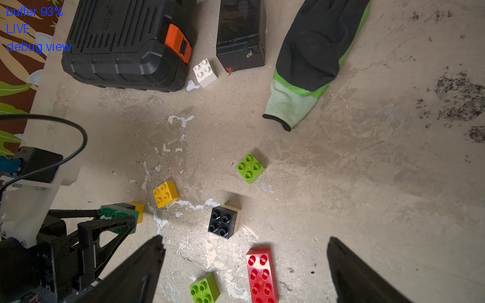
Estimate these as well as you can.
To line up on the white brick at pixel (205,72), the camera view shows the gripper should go up.
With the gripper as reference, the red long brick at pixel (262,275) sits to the right.
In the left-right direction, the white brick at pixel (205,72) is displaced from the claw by 67 mm to the left.
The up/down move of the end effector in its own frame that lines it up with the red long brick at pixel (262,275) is 147 mm down.
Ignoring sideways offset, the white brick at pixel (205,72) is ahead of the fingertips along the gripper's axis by 266 mm.
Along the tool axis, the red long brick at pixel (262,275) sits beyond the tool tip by 69 mm.
